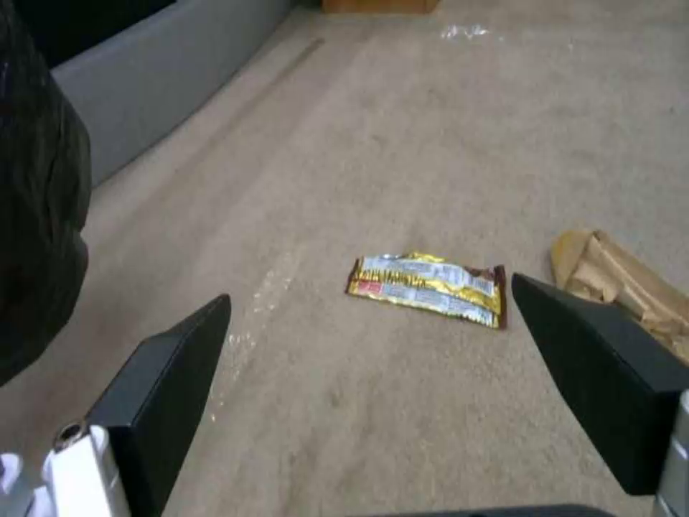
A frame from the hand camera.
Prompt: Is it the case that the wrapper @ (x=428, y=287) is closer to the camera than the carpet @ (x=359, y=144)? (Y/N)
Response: Y

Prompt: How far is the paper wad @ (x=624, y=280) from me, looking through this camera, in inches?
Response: 14.8 inches

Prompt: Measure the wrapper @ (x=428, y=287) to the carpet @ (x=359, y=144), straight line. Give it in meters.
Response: 0.329 meters

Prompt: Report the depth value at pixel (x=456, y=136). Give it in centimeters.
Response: 68.7 centimeters

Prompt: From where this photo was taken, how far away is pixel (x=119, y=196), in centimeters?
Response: 70.8 centimeters

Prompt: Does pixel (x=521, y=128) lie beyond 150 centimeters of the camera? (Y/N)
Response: N

